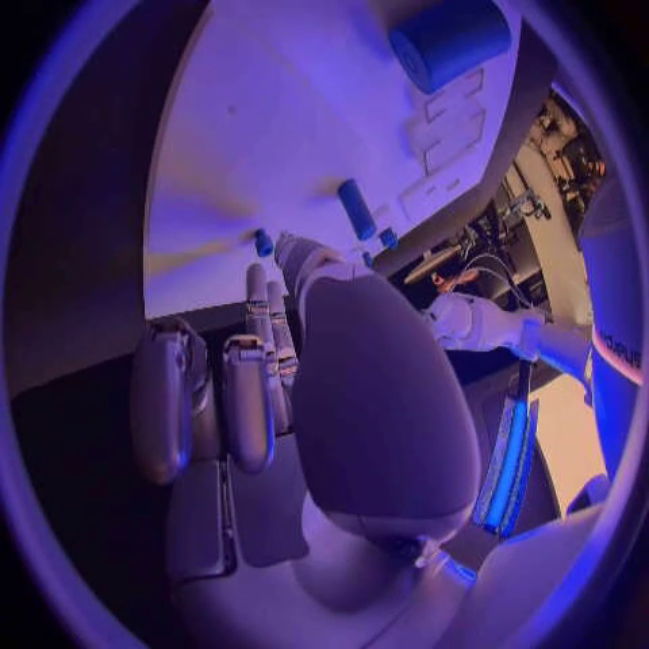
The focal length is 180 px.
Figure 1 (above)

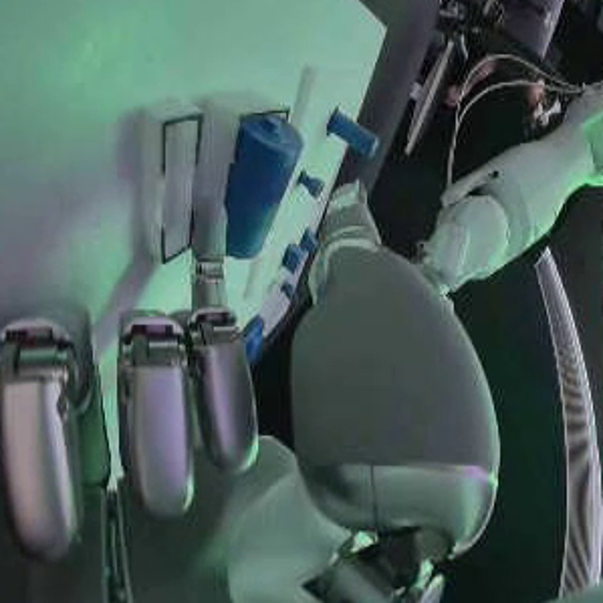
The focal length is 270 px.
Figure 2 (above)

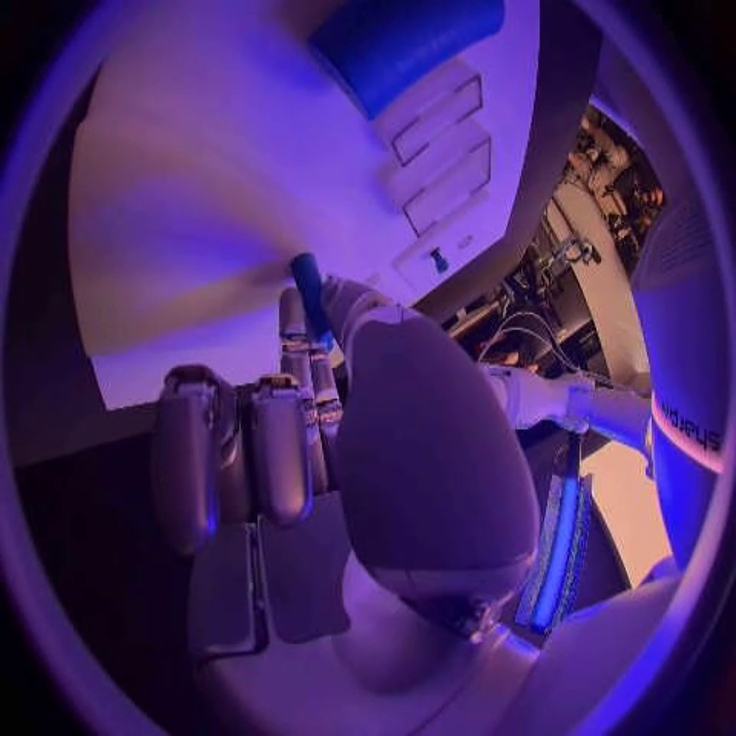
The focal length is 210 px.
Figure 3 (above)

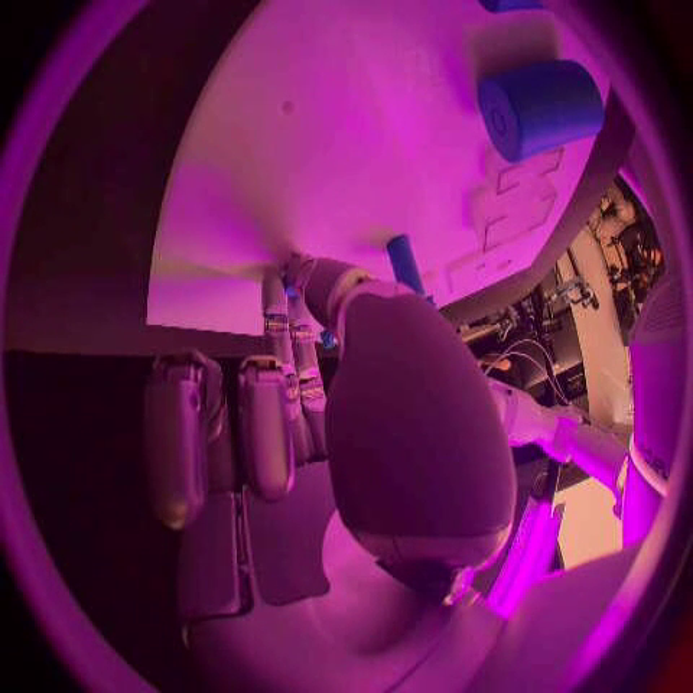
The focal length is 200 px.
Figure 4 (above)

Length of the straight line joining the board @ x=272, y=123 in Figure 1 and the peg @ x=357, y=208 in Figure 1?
2.9 inches

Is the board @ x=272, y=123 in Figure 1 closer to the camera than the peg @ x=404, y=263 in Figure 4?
yes

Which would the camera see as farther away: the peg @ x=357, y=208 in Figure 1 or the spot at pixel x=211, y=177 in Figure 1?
the peg @ x=357, y=208 in Figure 1

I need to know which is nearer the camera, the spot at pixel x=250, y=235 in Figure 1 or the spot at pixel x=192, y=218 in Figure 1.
the spot at pixel x=192, y=218 in Figure 1

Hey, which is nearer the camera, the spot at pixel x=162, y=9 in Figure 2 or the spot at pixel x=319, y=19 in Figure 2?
the spot at pixel x=162, y=9 in Figure 2

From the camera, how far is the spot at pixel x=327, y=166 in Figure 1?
4.5 inches

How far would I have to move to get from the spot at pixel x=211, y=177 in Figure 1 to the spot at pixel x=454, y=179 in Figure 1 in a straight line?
11.3 inches

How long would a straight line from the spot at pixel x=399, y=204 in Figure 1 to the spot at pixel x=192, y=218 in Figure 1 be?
8.9 inches

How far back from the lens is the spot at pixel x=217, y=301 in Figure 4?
5.8 inches

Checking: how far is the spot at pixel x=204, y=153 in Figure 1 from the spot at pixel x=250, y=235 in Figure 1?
3.1 inches

